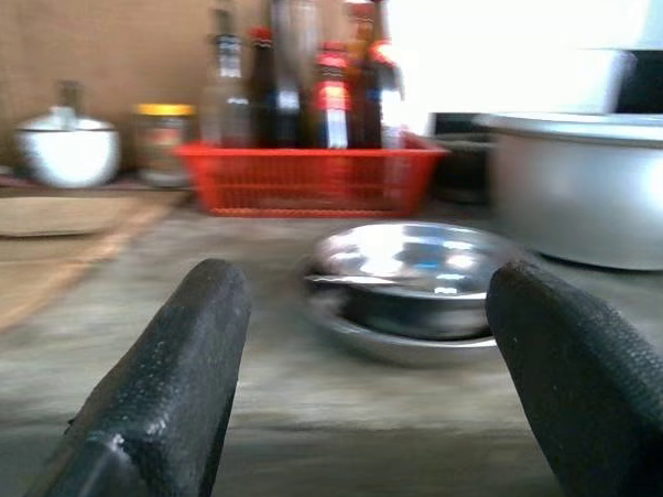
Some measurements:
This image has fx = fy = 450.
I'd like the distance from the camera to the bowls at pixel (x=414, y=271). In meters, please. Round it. It's 0.33 meters away.
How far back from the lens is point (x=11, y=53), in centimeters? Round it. It's about 67 centimeters away.
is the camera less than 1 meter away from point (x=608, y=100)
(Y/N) Y
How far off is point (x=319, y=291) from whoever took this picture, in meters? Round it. Its depth is about 0.26 meters.
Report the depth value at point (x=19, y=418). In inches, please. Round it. It's about 8 inches away.
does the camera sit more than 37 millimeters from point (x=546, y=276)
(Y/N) Y
